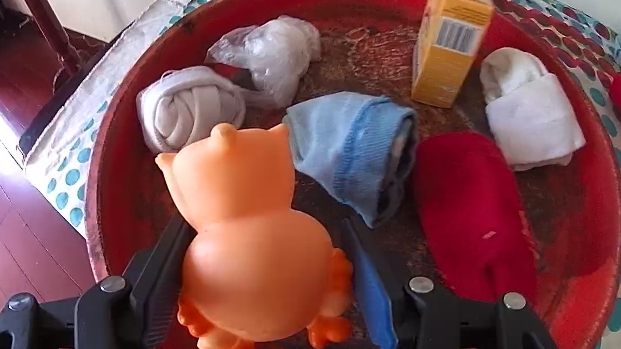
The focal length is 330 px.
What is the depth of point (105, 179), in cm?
15.5
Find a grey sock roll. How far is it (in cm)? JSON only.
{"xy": [188, 112], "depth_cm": 16.7}
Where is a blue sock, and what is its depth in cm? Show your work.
Pixel: (353, 152)
Endpoints: (328, 193), (370, 95)
Size in the image = sqrt((370 - 328)**2 + (193 - 95)**2) = 107 px
Actual size ~ 4.9 cm
Depth = focal length * actual size / size in the image = 330 * 4.9 / 107 = 15.1 cm
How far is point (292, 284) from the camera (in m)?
0.086
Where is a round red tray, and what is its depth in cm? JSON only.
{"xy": [99, 185], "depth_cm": 14.9}
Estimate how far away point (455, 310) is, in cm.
6.1
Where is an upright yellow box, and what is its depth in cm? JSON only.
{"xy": [451, 39], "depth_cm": 16.0}
